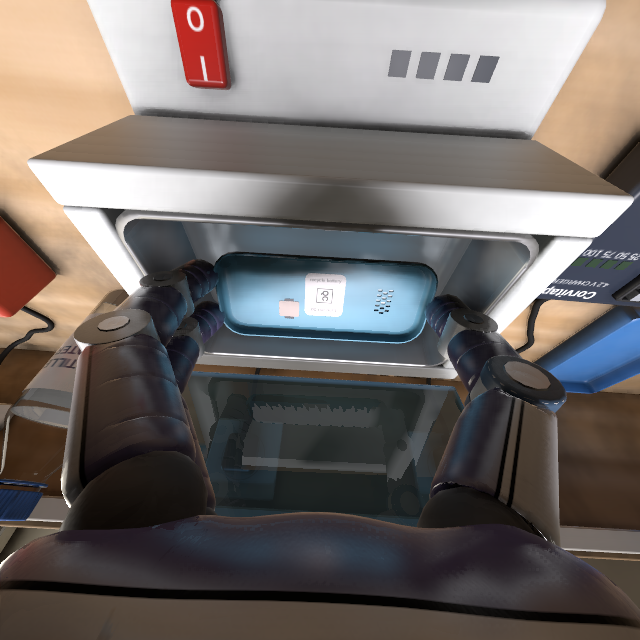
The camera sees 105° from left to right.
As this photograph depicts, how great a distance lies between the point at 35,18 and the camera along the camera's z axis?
0.120 m

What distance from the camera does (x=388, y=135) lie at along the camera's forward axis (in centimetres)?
10.4

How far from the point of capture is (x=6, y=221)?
0.678ft

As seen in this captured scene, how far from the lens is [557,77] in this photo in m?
0.095

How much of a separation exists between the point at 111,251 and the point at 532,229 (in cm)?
15.3

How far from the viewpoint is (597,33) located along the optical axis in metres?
0.116

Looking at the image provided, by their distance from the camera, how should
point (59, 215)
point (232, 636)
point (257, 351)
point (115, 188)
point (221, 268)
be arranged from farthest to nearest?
point (59, 215), point (257, 351), point (221, 268), point (115, 188), point (232, 636)

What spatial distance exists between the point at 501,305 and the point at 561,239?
3.3 centimetres

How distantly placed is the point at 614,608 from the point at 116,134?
159mm

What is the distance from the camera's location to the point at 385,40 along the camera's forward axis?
0.295ft

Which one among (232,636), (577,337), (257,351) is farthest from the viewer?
(577,337)

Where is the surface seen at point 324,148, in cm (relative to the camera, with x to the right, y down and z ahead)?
(0.2, -6.3, 9.0)

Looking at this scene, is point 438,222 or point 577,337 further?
point 577,337

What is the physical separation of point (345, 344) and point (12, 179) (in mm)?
271

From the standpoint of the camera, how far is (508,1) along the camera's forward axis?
0.083m

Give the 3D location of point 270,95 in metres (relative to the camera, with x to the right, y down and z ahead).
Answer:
(-0.021, -0.094, 0.103)

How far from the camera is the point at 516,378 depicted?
72mm

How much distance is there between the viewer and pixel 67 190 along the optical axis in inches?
3.08

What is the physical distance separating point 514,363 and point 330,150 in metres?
0.096

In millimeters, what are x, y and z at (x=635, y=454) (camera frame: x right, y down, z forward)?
(432, 184, 336)

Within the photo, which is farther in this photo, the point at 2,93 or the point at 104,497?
the point at 2,93

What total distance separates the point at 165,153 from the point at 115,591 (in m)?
0.103

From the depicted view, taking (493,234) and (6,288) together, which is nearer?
(493,234)
